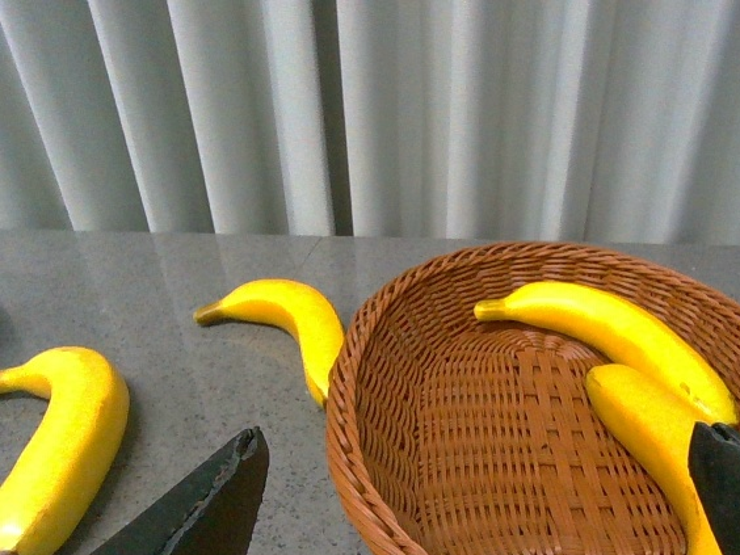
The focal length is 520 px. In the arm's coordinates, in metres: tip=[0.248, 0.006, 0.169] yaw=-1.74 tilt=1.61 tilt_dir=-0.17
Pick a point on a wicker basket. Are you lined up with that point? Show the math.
Wicker basket: pixel (486, 486)
Spot straight below the gripper: below the image
Error right in the image ≈ 0.022 m
Error up in the image ≈ 0.127 m
Image right, in the arm's axes = (cos(yaw), sin(yaw)) = (cos(-1.74), sin(-1.74)) = (-0.168, -0.986)
Image up, in the arm's axes = (-sin(yaw), cos(yaw)) = (0.986, -0.168)
Move = error right × image right + error up × image up = 0.022 × (-0.168, -0.986) + 0.127 × (0.986, -0.168) = (0.122, -0.043) m
Goal = tip + move = (0.248, 0.006) + (0.122, -0.043) = (0.370, -0.037) m
Length of the move = √(0.122² + (-0.043)²) = 0.129 m
Lined up (within 0.02 m)? 0.129 ≥ 0.02, so no
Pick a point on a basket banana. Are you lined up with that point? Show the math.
Basket banana: pixel (593, 315)
Spot straight below the gripper: below the image
Error right in the image ≈ 0.110 m
Error up in the image ≈ 0.253 m
Image right, in the arm's axes = (cos(yaw), sin(yaw)) = (cos(-1.74), sin(-1.74)) = (-0.168, -0.986)
Image up, in the arm's axes = (-sin(yaw), cos(yaw)) = (0.986, -0.168)
Move = error right × image right + error up × image up = 0.110 × (-0.168, -0.986) + 0.253 × (0.986, -0.168) = (0.231, -0.151) m
Goal = tip + move = (0.248, 0.006) + (0.231, -0.151) = (0.479, -0.145) m
Length of the move = √(0.231² + (-0.151)²) = 0.276 m
Lined up (within 0.02 m)? 0.276 ≥ 0.02, so no
